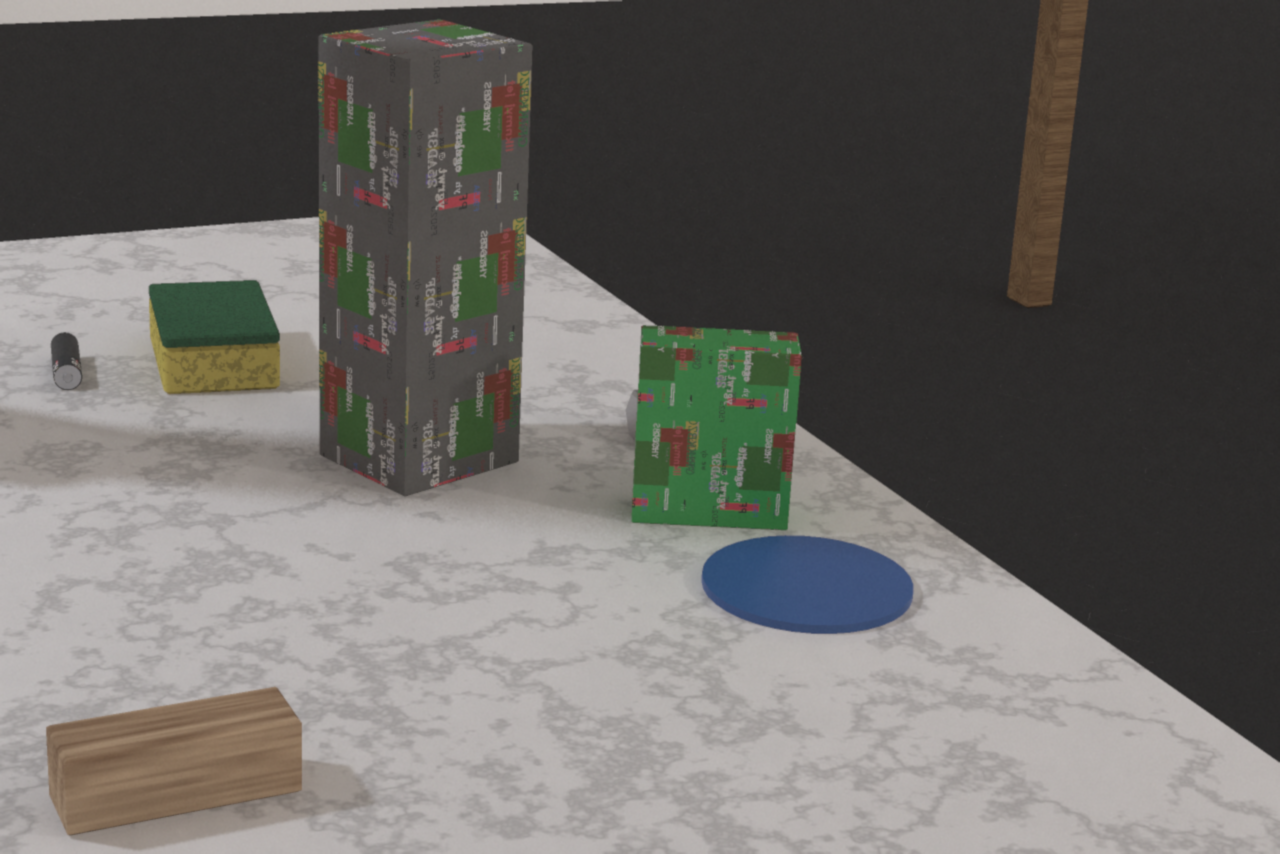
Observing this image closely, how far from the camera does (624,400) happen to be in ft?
3.82

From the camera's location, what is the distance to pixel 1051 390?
3.15 m

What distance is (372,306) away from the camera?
101.6 centimetres

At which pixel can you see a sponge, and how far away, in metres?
(213,337), 1.133 metres

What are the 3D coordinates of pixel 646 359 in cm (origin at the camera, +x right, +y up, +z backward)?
(0.3, 3.0, -98.8)

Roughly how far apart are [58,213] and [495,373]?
283.8 cm

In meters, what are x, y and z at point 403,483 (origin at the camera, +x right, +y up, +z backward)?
(-0.108, -0.026, -1.029)

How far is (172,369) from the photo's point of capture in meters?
1.13

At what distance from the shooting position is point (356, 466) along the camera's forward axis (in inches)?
41.44

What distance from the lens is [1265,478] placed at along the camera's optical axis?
287.9 centimetres

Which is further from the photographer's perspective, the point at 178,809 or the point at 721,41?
the point at 721,41

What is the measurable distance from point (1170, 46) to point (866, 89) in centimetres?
105.1

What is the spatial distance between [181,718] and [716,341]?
0.33 meters

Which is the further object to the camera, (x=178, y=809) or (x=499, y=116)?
(x=499, y=116)

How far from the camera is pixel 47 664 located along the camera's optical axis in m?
0.86

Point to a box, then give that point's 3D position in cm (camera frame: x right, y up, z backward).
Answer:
(715,427), at (3.3, 0.0, -99.9)

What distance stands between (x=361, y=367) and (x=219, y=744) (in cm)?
30.3

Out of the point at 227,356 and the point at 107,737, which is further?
the point at 227,356

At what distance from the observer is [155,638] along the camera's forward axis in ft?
2.91
